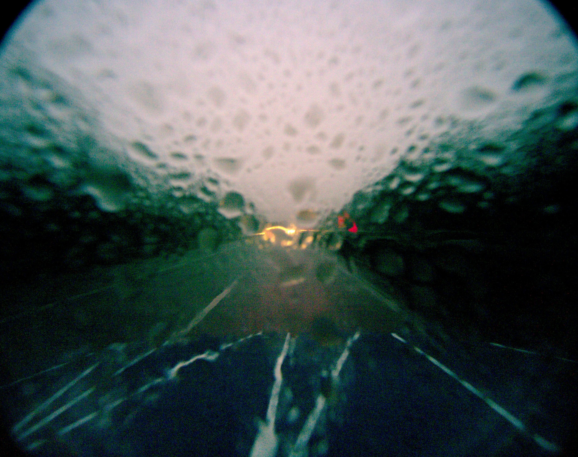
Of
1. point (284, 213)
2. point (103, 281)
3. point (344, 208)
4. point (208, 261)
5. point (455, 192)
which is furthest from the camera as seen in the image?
point (344, 208)

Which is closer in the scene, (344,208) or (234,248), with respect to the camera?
(234,248)

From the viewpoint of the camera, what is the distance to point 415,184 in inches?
2130

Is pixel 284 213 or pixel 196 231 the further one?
pixel 196 231

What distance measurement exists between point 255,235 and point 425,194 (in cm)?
4058

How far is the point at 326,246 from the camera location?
1715 centimetres

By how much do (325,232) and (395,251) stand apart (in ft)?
58.4

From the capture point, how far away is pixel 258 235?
5633cm

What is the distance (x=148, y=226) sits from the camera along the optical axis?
30183 millimetres

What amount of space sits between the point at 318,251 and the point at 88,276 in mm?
12175

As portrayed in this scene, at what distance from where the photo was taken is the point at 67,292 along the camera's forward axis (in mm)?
6231

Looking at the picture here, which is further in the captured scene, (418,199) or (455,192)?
(418,199)

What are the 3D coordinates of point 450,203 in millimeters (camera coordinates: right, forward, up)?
(32761, 41566, 5634)

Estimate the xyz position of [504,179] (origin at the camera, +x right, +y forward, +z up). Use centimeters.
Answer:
(3400, 3215, 807)

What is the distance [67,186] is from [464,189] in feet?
202

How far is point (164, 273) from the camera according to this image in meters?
8.54

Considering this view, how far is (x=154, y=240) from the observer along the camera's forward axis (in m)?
32.8

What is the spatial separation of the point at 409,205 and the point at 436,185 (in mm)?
17995

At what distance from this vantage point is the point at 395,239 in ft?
24.5

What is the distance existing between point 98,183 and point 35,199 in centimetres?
607

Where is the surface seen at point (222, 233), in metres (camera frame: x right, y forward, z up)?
(-13.47, 40.39, -0.46)

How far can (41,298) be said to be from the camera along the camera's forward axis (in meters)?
5.74

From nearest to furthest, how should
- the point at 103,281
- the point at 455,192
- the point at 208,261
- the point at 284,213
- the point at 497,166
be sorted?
1. the point at 284,213
2. the point at 103,281
3. the point at 208,261
4. the point at 497,166
5. the point at 455,192
